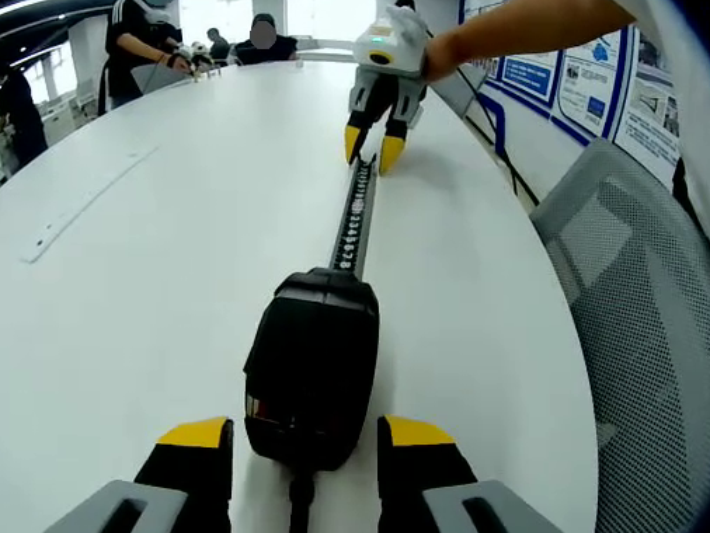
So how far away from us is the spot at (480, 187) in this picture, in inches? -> 14.8 in
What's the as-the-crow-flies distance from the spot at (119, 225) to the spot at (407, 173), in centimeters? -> 35.4 cm
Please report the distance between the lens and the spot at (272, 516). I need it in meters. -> 0.103 m
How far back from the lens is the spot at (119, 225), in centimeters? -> 24.7 cm
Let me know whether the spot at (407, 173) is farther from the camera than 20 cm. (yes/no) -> yes
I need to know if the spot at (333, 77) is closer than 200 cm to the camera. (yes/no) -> yes
